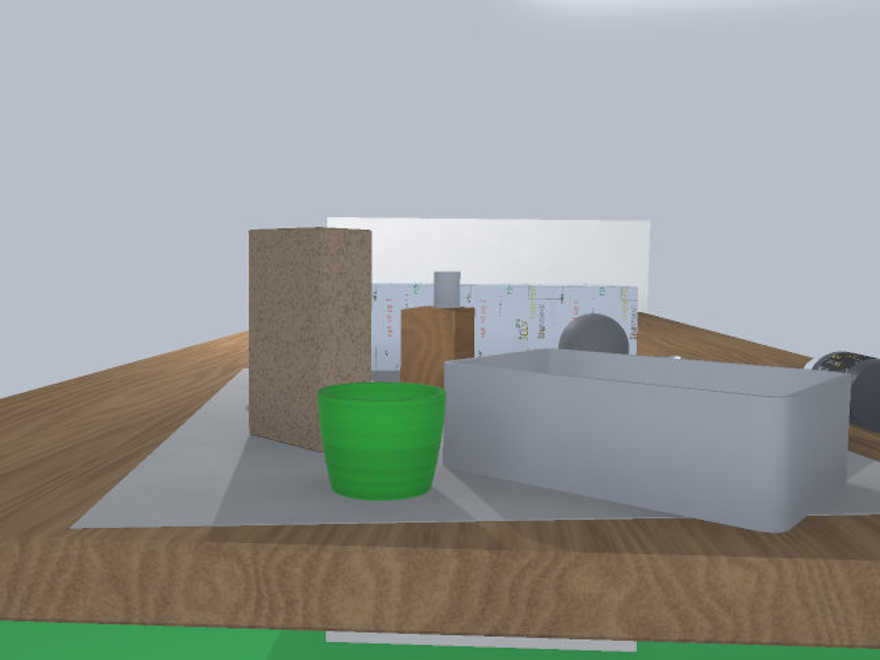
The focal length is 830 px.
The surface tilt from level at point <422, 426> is 84°.
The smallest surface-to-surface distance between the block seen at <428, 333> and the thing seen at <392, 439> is 8.3 inches.
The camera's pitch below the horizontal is 4°.
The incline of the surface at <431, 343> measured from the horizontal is 90°.
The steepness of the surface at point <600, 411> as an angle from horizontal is 90°.
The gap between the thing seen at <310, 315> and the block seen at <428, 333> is 5.1 inches.
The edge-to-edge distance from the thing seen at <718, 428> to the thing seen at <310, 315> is 2.2 inches.
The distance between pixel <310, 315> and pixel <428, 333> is 7.2 inches.
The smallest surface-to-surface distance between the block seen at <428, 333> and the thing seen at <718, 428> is 5.1 inches.
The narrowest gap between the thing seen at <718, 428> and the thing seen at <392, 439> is 0.7 inches.
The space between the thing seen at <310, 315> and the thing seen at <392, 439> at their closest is 1.7 inches.
